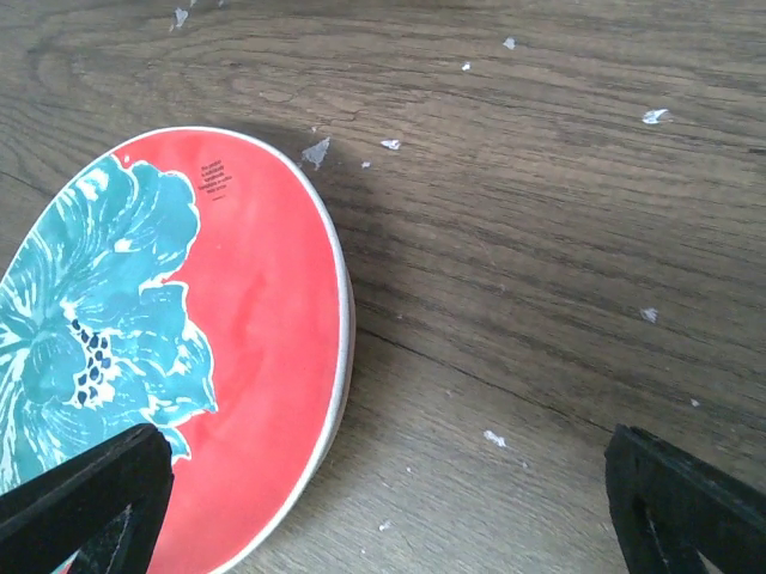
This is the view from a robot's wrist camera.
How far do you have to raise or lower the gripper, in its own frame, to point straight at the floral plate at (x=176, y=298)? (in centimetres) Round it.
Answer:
down by 3 cm
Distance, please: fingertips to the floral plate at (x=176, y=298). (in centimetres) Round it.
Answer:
17 cm
